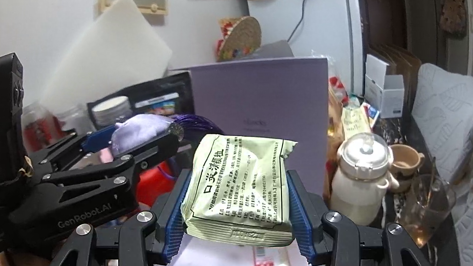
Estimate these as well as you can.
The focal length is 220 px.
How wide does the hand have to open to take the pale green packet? 49 millimetres wide.
